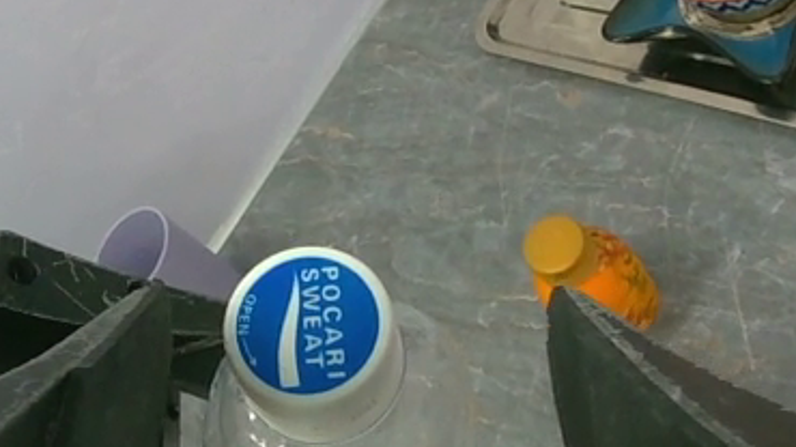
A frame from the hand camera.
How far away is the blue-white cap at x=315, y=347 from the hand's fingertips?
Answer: ~0.5 in
